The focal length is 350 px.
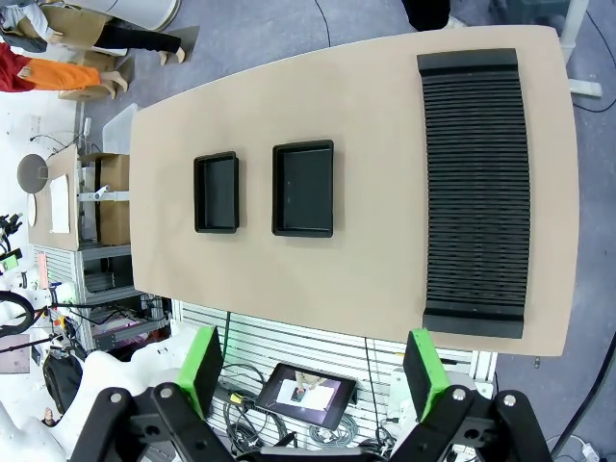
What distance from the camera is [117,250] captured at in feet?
6.37

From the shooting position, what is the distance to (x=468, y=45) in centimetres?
51.0

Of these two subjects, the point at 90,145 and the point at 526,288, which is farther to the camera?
the point at 90,145

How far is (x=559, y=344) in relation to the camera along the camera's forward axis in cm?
47.6

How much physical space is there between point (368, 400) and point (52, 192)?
6.947 ft

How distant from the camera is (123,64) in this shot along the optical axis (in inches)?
97.66

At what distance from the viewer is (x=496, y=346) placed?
0.54 m

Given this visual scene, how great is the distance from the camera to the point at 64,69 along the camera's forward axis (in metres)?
1.93

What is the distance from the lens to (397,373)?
77.0cm

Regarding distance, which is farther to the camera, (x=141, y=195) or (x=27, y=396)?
(x=27, y=396)

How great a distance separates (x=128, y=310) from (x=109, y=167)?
1079 mm

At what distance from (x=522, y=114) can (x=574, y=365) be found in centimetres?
131.2

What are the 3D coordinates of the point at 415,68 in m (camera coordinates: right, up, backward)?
(0.204, 0.324, -0.568)

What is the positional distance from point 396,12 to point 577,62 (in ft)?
2.93

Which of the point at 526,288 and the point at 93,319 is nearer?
the point at 526,288

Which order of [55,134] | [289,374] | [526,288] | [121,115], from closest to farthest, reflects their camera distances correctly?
[526,288] < [289,374] < [121,115] < [55,134]

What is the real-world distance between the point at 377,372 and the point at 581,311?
104.7 cm

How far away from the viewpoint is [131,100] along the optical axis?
242.3 centimetres

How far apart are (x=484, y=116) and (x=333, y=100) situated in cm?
30.1

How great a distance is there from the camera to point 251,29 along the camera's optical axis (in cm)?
177.3

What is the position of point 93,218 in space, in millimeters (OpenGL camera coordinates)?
(-1541, 164, -2164)

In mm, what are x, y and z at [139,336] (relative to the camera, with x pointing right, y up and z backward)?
(-1283, -726, -2357)

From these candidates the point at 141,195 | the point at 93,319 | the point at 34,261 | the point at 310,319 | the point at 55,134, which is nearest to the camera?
the point at 310,319
